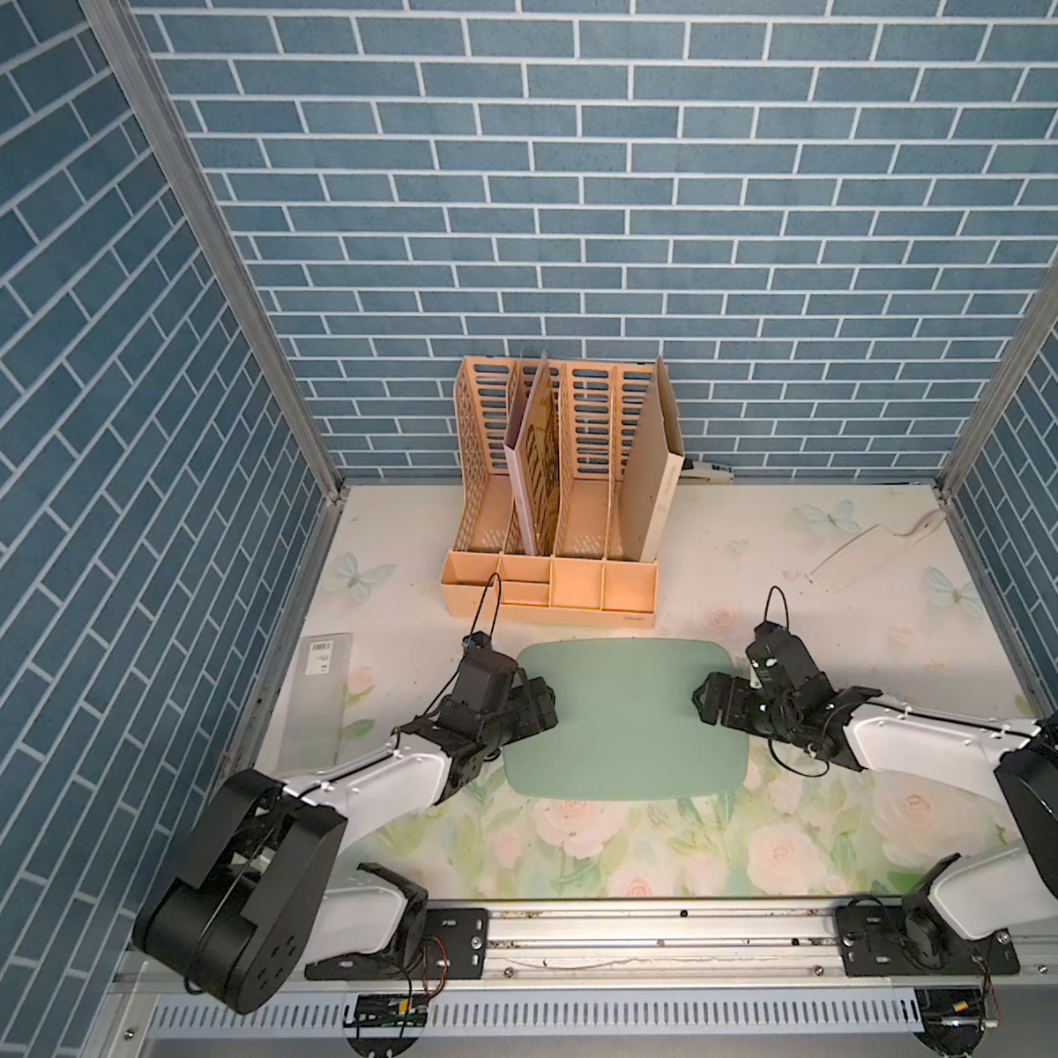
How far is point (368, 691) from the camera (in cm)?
96.1
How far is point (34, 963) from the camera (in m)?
0.635
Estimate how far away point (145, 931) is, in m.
0.423
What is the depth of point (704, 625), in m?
1.043
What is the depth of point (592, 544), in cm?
114.4
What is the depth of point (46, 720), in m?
0.643
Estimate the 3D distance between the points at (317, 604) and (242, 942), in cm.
71.2
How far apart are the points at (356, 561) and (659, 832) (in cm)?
67.3
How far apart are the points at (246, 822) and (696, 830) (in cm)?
55.9
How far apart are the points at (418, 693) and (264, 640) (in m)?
0.299
